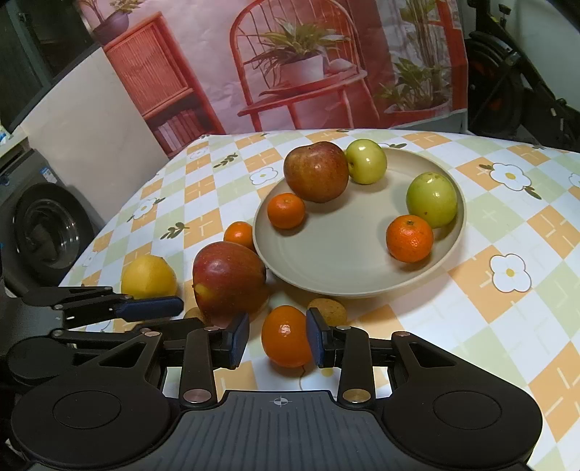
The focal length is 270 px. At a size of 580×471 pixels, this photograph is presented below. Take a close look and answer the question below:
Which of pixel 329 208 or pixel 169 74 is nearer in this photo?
pixel 329 208

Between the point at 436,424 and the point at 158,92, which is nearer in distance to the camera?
the point at 436,424

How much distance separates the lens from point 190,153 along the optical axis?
55.9 cm

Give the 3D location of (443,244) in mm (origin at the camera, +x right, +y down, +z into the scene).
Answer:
(132, -7, 186)

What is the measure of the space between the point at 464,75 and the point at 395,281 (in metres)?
1.16

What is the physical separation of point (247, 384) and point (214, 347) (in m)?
0.10

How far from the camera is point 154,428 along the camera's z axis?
4.2cm

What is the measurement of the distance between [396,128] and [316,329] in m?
1.05

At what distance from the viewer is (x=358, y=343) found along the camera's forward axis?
0.08 meters

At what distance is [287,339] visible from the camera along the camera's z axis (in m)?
0.15

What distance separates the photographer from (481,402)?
0.04 m

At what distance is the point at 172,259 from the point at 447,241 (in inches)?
11.58

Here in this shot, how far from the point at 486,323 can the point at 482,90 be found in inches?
48.18

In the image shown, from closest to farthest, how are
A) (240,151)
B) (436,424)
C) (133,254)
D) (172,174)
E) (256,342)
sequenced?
(436,424) < (256,342) < (133,254) < (240,151) < (172,174)

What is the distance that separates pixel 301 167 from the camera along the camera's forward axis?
248 mm

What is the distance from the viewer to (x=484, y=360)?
0.13 m

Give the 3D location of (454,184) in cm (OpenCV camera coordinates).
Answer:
(16.0, -6.2, 20.1)

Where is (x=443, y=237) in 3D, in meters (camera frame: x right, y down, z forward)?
(0.137, -0.013, 0.194)

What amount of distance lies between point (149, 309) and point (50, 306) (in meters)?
0.09

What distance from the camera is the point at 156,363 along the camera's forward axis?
75 millimetres

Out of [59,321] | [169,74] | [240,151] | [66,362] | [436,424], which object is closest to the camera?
[436,424]

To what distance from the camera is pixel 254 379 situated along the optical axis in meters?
0.18

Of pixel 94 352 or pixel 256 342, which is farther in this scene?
pixel 256 342
